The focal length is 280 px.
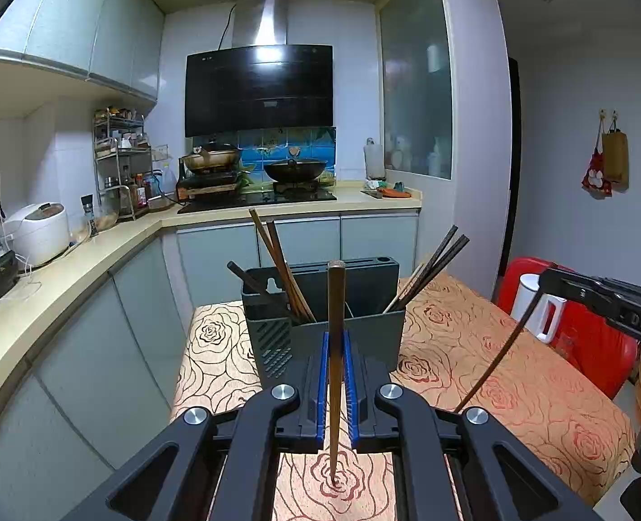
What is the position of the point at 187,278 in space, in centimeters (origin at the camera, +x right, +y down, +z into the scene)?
(-61.9, 8.1, 118.6)

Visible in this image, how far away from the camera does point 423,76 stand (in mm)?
1022

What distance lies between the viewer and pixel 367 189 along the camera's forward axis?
5.256ft

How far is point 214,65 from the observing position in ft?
3.940

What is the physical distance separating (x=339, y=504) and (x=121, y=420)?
72.4 centimetres

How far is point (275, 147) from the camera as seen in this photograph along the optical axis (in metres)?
1.561

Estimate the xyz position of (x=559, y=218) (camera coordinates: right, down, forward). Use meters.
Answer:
(1.821, -0.349, 1.522)

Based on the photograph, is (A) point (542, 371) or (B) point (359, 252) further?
(B) point (359, 252)

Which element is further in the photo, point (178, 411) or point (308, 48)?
point (308, 48)

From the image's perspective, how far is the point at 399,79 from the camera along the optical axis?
126.8cm

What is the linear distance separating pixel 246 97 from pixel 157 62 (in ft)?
2.317

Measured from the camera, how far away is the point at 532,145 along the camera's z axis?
1655 millimetres

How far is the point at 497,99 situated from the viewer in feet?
2.713

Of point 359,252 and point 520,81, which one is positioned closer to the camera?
point 359,252

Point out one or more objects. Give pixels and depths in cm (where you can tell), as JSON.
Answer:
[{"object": "rose-patterned table", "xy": [534, 404], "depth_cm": 27.8}, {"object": "dark chopstick", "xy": [498, 359]}, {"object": "brown chopstick", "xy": [335, 332], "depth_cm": 11.5}]

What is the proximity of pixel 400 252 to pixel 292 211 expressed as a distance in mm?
553

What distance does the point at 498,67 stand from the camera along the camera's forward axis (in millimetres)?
771

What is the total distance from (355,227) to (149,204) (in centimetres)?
107.3
